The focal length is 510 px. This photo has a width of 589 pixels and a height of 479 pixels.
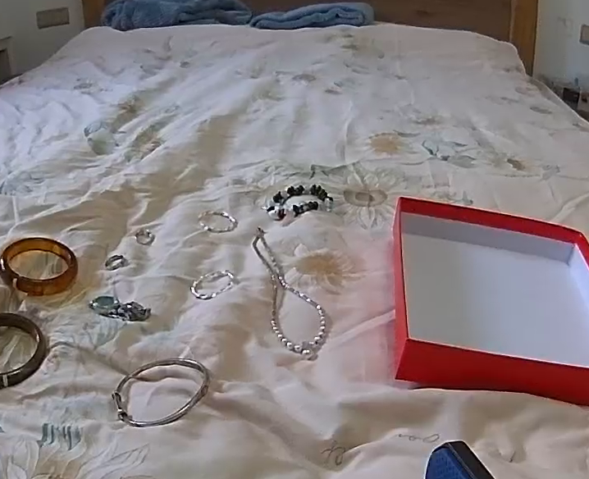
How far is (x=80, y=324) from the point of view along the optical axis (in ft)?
1.257

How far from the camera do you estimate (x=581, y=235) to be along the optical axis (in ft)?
1.537

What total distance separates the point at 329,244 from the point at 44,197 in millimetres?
352

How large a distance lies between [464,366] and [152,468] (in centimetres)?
21.1

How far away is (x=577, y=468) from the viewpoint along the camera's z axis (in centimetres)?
27.2

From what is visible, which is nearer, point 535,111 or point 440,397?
point 440,397

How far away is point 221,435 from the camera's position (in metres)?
0.291

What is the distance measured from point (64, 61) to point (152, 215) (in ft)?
4.003

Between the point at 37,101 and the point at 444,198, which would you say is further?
the point at 37,101

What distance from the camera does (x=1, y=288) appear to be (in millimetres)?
398

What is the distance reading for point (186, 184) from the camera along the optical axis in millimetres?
609

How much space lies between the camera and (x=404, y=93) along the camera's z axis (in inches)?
42.73

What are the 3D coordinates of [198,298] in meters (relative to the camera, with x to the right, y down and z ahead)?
(-0.083, 0.051, 0.429)

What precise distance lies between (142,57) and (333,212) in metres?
1.126

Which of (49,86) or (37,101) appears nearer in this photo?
(37,101)

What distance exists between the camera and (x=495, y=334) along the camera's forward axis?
15.38 inches

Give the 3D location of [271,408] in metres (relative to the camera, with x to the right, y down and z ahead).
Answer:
(-0.013, 0.110, 0.321)

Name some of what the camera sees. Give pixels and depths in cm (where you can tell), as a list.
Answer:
- amber bangle [38,269]
- thin silver bangle [161,392]
- pearl necklace [288,296]
- empty red box [512,300]: 43.0 cm
- dark olive bangle [1,349]
- black bead bracelet [300,202]
